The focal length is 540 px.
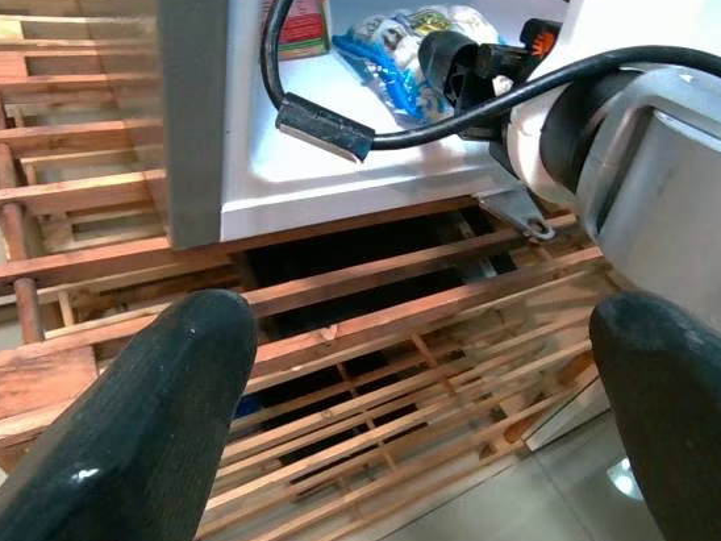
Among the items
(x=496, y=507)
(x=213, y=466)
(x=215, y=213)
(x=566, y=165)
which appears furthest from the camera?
(x=496, y=507)

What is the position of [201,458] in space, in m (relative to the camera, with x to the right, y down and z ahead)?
(-0.023, 0.027, 0.078)

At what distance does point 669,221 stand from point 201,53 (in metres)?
0.156

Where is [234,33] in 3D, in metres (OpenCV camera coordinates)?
(-0.044, -0.083, 0.186)

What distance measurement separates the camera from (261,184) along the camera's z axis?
0.244 meters

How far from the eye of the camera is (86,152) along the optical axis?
0.292m

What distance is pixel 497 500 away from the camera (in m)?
0.839

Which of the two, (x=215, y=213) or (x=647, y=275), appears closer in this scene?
(x=647, y=275)

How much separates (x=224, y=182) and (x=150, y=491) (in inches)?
7.35

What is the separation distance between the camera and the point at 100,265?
0.239 m

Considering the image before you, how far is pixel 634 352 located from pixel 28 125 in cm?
33.6

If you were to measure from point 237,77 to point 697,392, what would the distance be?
0.182 metres

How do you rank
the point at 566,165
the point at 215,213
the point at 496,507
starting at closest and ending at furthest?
the point at 566,165, the point at 215,213, the point at 496,507

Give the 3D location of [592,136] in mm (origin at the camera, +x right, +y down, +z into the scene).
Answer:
(73, -42, 164)

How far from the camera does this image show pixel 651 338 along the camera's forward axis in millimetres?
79

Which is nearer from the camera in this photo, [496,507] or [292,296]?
[292,296]

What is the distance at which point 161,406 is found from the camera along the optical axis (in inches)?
2.57

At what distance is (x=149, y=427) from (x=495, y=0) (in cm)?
46.3

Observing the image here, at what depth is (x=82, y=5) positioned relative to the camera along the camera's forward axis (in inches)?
13.13

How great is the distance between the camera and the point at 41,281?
0.228 metres

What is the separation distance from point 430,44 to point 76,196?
192 millimetres

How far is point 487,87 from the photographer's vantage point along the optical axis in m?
0.240
